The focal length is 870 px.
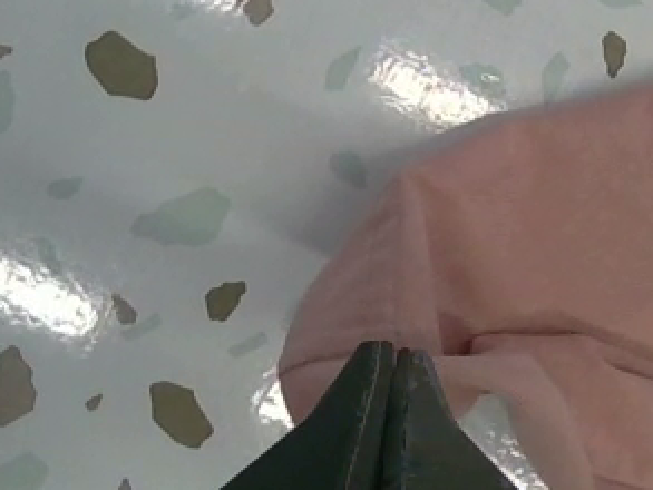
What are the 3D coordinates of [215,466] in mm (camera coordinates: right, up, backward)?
(-29, -60, -243)

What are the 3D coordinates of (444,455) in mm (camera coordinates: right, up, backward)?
(13, -23, -94)

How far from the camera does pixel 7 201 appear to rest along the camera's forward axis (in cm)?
22.6

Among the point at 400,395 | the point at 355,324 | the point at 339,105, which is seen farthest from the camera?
the point at 339,105

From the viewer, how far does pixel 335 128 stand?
0.229 metres

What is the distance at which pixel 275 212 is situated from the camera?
0.232 meters

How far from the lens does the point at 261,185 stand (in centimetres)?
23.0

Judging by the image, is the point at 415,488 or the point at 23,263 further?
the point at 23,263

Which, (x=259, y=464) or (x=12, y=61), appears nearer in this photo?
(x=259, y=464)

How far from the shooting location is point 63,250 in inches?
9.02

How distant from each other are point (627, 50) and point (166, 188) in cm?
13.0

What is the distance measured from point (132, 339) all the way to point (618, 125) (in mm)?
140

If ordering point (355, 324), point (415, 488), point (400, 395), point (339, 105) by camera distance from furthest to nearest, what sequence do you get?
point (339, 105) → point (355, 324) → point (400, 395) → point (415, 488)

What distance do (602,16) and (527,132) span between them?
1.65 inches

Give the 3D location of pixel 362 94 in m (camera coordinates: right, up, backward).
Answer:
(0.010, 0.040, -0.228)

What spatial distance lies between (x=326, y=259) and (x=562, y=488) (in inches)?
3.65

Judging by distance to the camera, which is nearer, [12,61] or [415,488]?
[415,488]

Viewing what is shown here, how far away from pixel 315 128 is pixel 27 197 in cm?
7.3

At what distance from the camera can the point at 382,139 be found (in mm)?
231

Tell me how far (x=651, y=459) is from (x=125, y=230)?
15.5 cm

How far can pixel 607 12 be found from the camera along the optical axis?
230 millimetres

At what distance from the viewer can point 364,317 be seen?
20.7cm

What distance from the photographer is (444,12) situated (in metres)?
0.226
